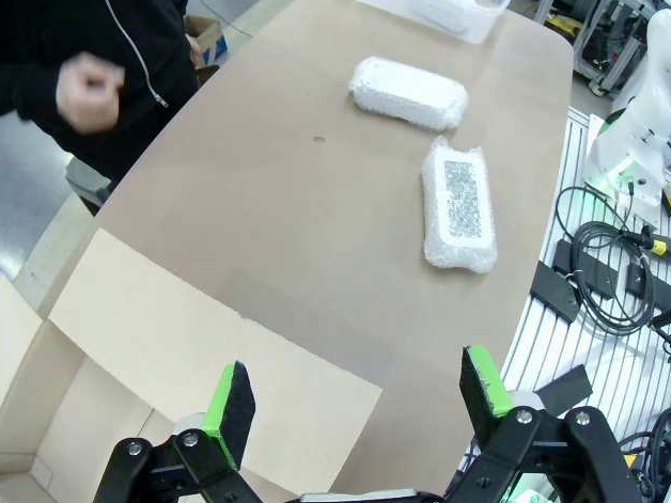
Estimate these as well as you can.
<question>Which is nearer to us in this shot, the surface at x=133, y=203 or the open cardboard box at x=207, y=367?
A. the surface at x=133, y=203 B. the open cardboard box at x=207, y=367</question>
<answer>B</answer>
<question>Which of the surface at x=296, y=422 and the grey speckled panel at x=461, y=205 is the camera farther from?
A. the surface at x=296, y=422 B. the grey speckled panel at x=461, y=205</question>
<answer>B</answer>
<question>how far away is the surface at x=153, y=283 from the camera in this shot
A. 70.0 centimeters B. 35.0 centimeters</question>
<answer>B</answer>
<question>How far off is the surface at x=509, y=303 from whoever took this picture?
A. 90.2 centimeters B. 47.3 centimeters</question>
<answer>B</answer>
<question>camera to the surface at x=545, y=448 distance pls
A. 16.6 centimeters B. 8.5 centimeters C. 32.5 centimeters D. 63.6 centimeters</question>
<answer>B</answer>
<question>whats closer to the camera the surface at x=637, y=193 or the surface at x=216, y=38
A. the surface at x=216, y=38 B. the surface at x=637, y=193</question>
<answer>B</answer>
